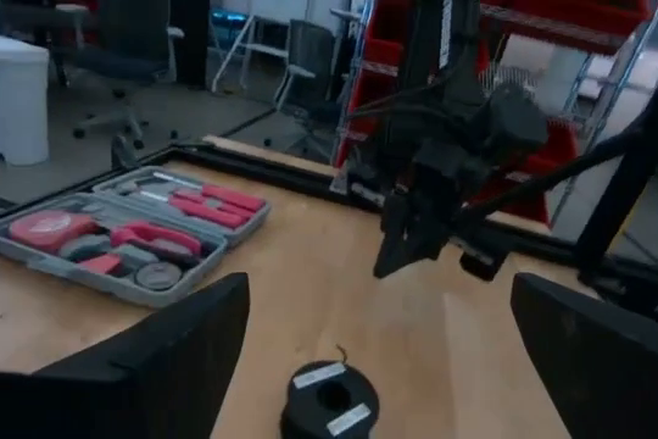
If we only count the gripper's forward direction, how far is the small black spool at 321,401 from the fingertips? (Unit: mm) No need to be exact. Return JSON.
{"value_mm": 124}

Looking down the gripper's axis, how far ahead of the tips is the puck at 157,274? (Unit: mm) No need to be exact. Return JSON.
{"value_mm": 244}

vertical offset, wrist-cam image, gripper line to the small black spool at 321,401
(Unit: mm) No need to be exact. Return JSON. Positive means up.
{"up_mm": -161}

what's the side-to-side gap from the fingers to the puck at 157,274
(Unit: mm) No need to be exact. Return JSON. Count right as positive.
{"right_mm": -194}

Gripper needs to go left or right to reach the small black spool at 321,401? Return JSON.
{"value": "left"}

